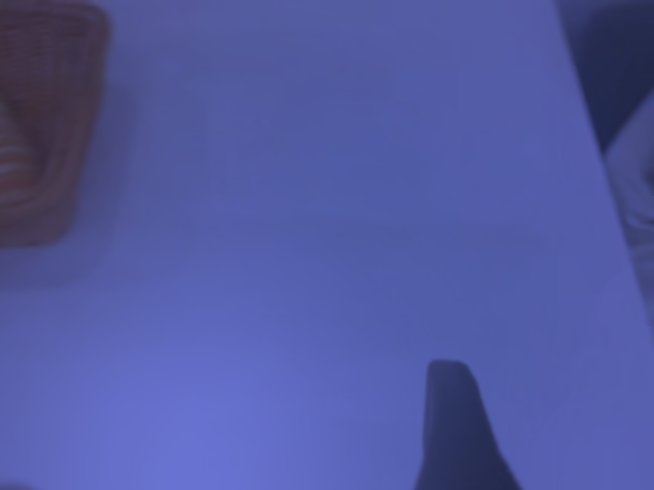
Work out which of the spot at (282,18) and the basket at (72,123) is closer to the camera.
basket at (72,123)

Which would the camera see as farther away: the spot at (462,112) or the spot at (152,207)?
spot at (462,112)

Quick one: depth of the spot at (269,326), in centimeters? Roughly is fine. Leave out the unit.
45

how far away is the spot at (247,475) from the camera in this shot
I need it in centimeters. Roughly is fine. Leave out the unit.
40

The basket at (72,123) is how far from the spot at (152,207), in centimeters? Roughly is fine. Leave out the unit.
10

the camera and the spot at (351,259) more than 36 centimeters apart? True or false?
true

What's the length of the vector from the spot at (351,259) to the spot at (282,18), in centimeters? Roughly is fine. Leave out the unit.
28

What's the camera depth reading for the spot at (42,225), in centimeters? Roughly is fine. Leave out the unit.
42

